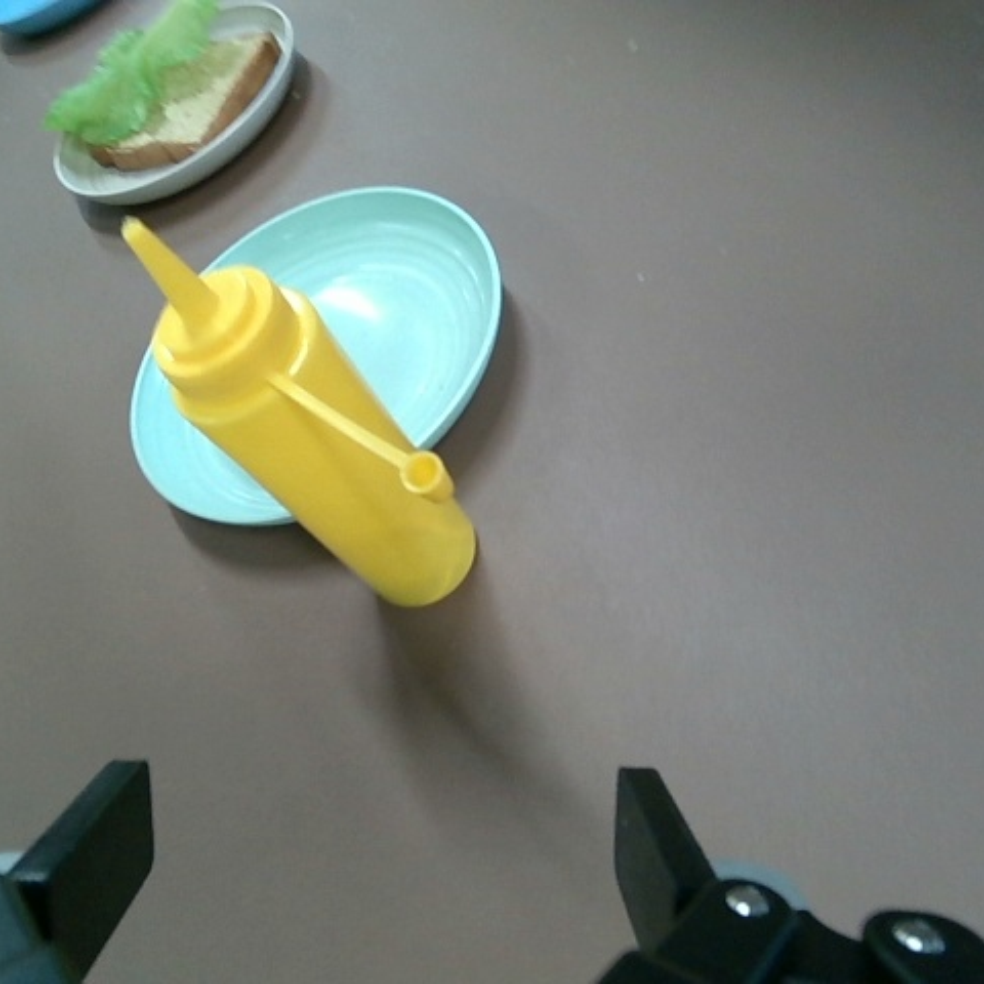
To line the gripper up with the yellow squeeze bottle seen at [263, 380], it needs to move 35 millimeters left.
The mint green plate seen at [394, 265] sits 302 millimeters from the gripper's fingertips.
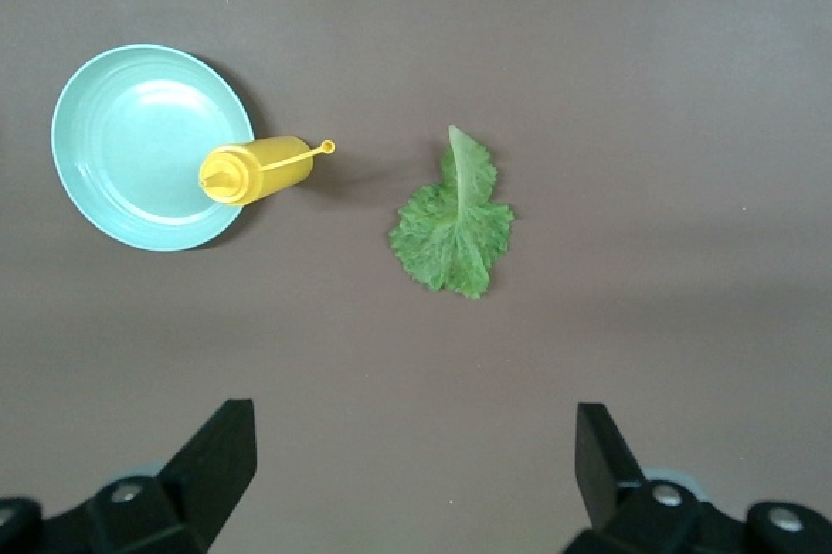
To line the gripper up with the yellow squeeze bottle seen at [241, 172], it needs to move 144 millimeters left.
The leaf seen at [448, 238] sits 388 millimeters from the gripper's fingertips.
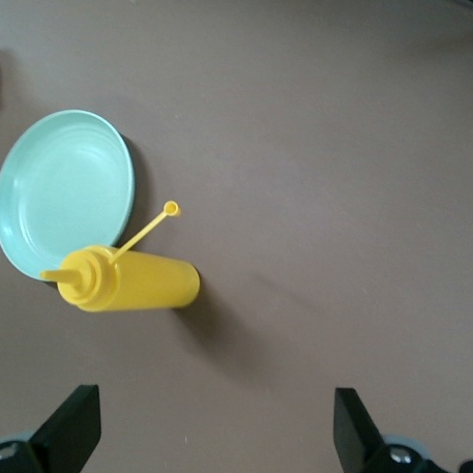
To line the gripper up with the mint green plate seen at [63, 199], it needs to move 202 millimeters left.
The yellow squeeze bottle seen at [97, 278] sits 142 millimeters from the gripper's fingertips.
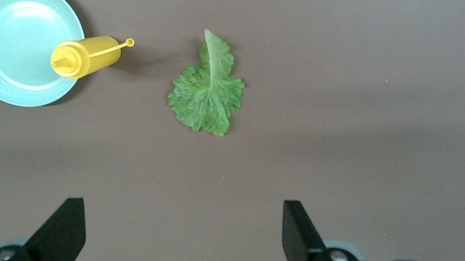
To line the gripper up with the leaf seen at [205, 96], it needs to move 9 millimeters right.
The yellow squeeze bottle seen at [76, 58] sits 292 millimeters from the gripper's fingertips.
